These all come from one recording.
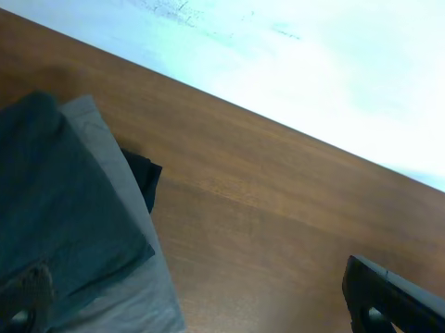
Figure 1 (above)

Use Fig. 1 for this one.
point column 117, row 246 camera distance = 27.9 centimetres.
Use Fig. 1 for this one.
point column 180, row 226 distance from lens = 40.9 centimetres.
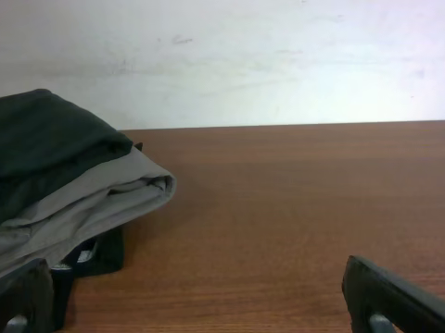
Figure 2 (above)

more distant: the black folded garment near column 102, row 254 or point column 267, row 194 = Point column 267, row 194.
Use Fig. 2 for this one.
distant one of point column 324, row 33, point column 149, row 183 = Point column 324, row 33.
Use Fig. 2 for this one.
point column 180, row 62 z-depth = 55.8 centimetres.
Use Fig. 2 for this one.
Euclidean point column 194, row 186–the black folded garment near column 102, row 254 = 17.1 centimetres.
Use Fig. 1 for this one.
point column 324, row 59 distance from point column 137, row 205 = 26.9 centimetres.
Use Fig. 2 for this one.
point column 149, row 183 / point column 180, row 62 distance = 32.5 centimetres.
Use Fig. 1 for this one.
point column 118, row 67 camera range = 42.6 centimetres.
